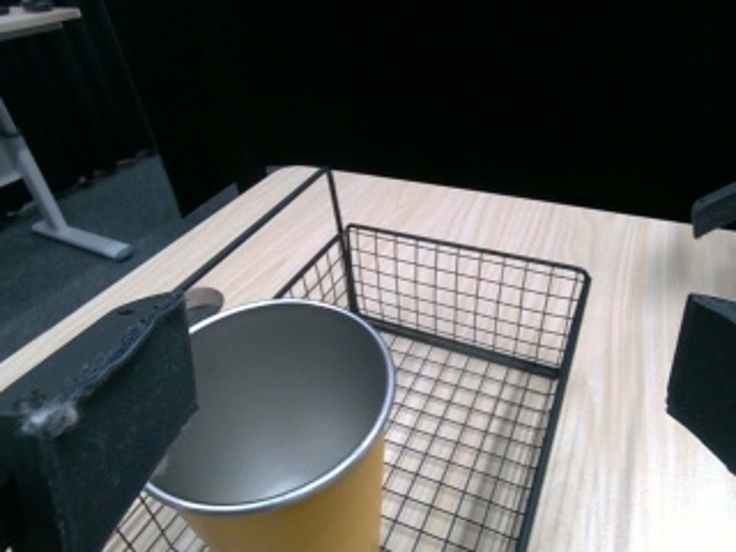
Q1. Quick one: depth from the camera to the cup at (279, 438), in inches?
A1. That's 9 in.

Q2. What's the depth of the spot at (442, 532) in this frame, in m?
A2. Looks like 0.23 m.

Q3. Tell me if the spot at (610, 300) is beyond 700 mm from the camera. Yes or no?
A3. No

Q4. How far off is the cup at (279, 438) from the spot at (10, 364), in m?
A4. The distance is about 0.25 m.

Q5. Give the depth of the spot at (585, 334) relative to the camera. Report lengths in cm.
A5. It's 32 cm away.

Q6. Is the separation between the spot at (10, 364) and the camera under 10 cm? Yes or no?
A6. No

